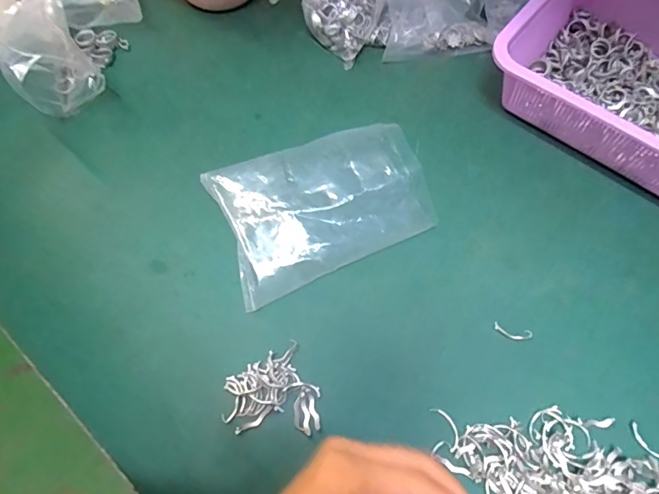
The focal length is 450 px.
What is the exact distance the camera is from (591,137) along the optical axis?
46.0cm

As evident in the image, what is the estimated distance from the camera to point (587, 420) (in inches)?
14.12

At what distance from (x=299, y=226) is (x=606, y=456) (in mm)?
305

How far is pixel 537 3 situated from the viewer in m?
0.455

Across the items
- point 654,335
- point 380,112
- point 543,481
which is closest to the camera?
point 543,481

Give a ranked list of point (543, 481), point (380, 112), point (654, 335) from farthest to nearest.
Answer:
1. point (380, 112)
2. point (654, 335)
3. point (543, 481)

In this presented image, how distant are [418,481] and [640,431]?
0.261 metres

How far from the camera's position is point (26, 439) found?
97.9 cm

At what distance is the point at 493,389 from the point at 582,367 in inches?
3.23

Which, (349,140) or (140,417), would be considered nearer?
(140,417)

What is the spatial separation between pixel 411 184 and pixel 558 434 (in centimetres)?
24.0

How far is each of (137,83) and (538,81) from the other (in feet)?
1.436

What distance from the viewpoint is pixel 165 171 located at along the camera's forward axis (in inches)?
18.38

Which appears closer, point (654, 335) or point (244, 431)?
point (244, 431)

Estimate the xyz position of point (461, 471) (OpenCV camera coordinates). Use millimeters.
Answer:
(101, 172, 342)

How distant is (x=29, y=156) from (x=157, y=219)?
15.4cm

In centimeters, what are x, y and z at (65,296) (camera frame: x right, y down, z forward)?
(-23.9, 4.5, 40.5)

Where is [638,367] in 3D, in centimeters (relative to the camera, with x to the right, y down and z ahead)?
(26.3, 10.3, 38.1)

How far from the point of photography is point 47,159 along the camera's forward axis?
45.2cm

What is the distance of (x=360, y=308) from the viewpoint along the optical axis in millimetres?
403

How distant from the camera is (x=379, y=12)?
1.753ft

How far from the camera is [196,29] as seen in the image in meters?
0.540

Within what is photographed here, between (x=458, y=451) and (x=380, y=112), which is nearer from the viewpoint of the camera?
(x=458, y=451)
